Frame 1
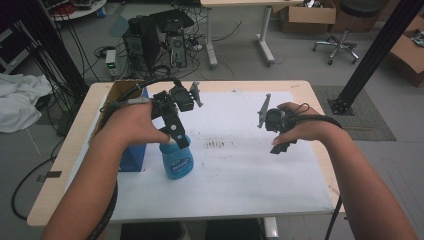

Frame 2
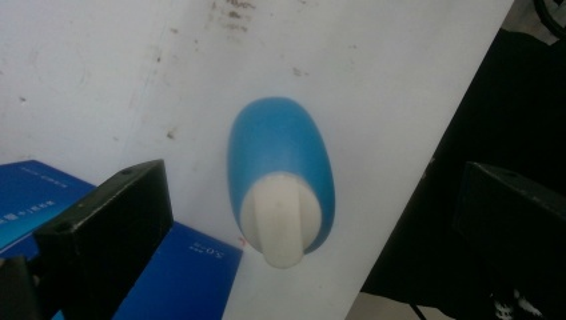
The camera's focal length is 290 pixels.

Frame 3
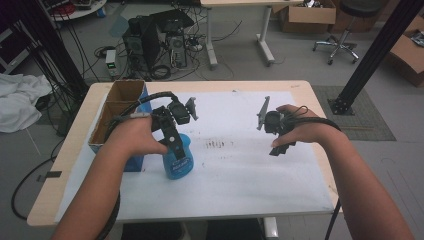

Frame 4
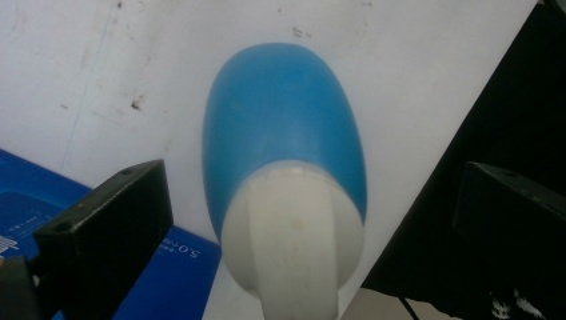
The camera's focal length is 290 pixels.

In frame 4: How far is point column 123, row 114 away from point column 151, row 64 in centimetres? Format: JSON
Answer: {"value_cm": 4.8}
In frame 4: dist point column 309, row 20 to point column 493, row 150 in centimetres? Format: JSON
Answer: {"value_cm": 29.6}
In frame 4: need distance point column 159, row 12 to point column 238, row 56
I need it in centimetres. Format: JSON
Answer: {"value_cm": 6.9}
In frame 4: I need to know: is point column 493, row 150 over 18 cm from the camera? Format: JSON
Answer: {"value": true}
